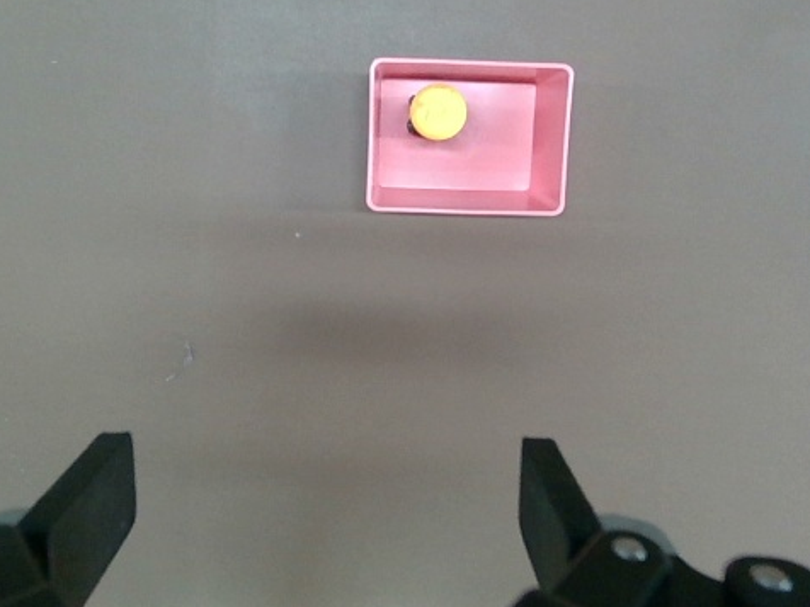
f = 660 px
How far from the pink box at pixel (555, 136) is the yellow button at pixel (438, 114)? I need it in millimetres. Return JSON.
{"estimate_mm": 98}

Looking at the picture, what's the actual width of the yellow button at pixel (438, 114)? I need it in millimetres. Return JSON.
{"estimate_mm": 40}

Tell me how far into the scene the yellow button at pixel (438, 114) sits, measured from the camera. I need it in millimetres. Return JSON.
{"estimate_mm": 453}

